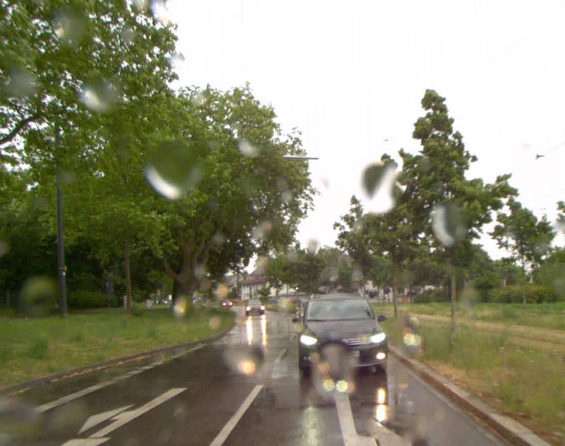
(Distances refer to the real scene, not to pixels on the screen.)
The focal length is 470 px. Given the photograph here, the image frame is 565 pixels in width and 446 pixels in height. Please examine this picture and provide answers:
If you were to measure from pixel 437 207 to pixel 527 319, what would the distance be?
1474 cm

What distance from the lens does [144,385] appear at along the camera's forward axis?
9.55 meters

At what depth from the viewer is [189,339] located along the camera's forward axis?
58.9ft

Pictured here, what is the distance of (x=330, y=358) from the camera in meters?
8.34

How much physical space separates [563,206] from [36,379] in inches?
824

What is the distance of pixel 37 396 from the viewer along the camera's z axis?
369 inches

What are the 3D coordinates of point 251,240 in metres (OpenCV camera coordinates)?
(-2.47, 1.71, 42.64)

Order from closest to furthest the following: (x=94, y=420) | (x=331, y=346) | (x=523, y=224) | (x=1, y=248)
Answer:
(x=94, y=420) → (x=331, y=346) → (x=523, y=224) → (x=1, y=248)

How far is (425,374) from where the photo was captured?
8.38m

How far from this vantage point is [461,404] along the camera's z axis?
19.5 feet

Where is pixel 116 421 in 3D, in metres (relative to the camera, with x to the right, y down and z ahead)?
(-2.37, 2.88, 6.74)

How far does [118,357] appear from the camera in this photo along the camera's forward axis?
1331 centimetres

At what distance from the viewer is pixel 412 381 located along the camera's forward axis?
835cm

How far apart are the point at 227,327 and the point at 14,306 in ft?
48.3

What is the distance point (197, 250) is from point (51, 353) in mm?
24683

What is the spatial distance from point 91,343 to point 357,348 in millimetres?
9753

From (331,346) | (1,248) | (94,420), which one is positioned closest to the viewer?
(94,420)

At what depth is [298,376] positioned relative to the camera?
30.2ft

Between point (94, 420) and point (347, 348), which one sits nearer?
point (94, 420)

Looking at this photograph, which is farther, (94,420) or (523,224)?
(523,224)

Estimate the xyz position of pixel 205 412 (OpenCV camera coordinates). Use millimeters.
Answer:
(-1136, 2860, 6894)

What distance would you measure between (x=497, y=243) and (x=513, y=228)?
1554 mm

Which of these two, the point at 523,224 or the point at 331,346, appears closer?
the point at 331,346
